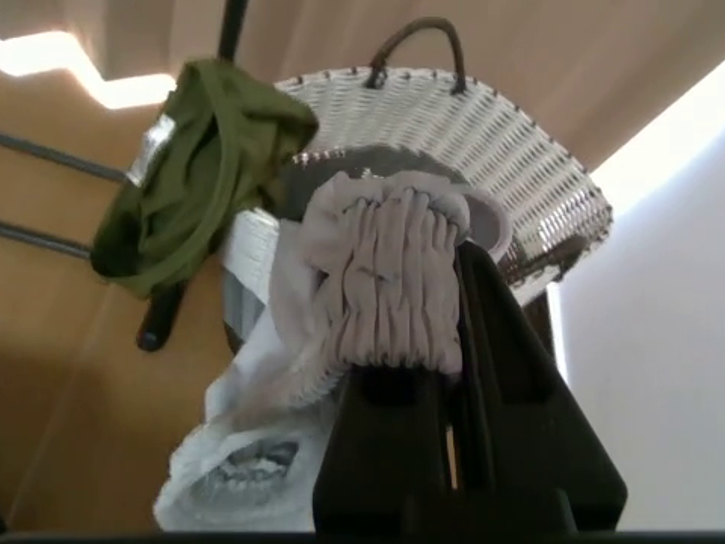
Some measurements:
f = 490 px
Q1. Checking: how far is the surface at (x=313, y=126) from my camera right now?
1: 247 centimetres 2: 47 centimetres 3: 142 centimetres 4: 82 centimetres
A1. 2

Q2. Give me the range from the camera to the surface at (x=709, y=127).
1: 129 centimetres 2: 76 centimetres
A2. 2

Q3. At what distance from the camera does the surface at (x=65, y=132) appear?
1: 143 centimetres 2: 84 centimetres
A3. 2

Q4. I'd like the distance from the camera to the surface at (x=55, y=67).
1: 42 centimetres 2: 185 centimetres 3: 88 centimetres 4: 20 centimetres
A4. 3

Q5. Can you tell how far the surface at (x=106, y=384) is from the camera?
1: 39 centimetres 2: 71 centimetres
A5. 2

